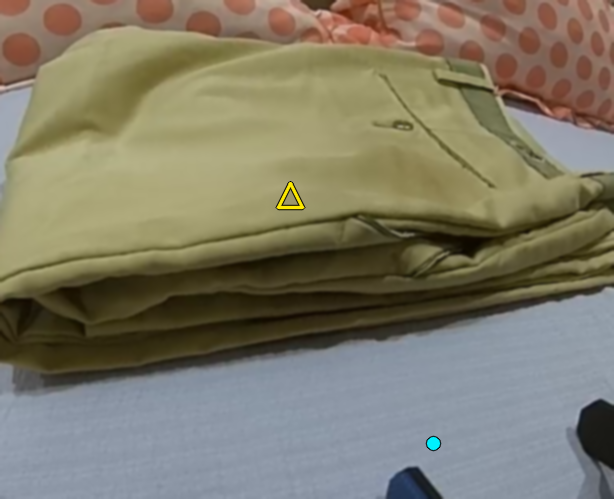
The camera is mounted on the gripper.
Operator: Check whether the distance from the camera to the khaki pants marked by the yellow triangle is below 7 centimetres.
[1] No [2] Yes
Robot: [1]
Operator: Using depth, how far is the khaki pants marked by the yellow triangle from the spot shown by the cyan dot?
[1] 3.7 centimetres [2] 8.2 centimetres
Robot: [2]
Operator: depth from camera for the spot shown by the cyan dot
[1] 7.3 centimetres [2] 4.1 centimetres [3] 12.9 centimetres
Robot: [3]
